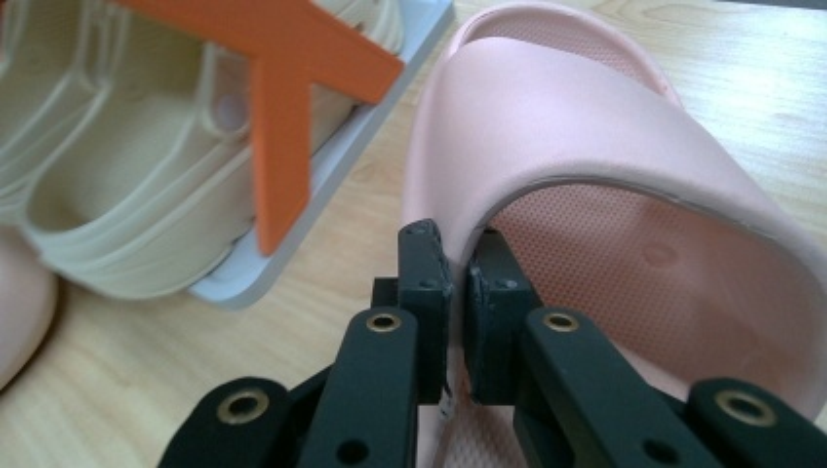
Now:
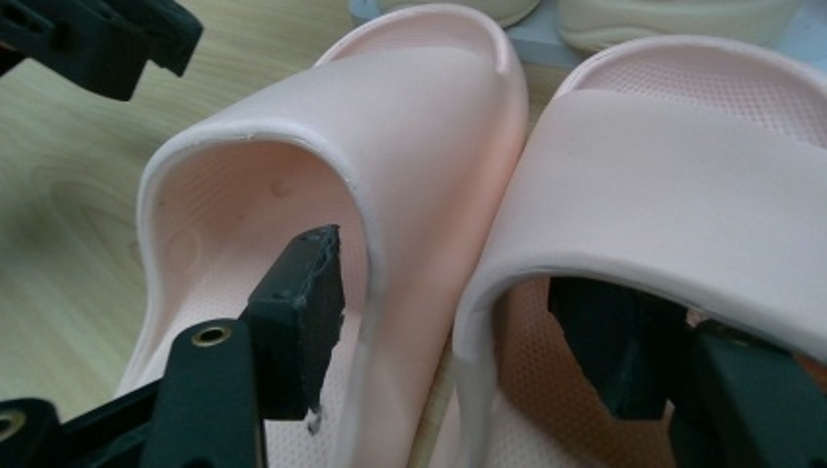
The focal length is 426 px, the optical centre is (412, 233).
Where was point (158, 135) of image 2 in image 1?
out of view
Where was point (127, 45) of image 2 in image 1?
moved
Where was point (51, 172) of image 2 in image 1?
out of view
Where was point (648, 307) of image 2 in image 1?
on the gripper
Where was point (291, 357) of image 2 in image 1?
on the gripper
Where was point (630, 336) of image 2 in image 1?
on the gripper
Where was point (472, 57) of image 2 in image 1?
out of view
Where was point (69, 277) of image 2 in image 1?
out of view
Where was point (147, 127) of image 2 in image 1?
out of view
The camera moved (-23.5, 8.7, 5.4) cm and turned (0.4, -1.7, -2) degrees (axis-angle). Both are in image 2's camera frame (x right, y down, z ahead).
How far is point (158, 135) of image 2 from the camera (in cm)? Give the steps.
In image 1: out of view, so can't triangulate
Depth by eye: about 24.5 cm
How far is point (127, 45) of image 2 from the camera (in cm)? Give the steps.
In image 1: it moved, so can't triangulate
Depth by eye: about 12.3 cm
